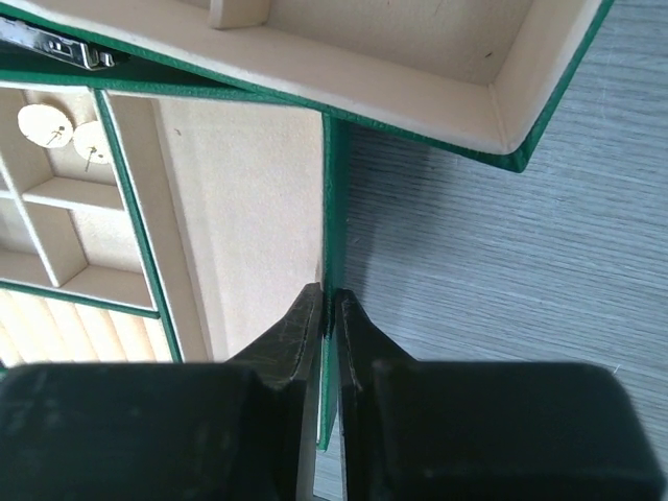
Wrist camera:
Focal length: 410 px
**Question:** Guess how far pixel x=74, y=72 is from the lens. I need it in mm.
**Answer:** About 114 mm from the camera.

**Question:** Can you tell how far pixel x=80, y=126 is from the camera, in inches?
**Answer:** About 5 in from the camera.

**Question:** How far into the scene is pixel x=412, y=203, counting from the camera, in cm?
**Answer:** Depth: 15 cm.

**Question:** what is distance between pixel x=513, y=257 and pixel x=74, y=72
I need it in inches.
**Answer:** I'd say 6 in.

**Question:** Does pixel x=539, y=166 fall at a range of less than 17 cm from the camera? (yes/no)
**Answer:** yes

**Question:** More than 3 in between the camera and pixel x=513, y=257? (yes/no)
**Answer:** yes

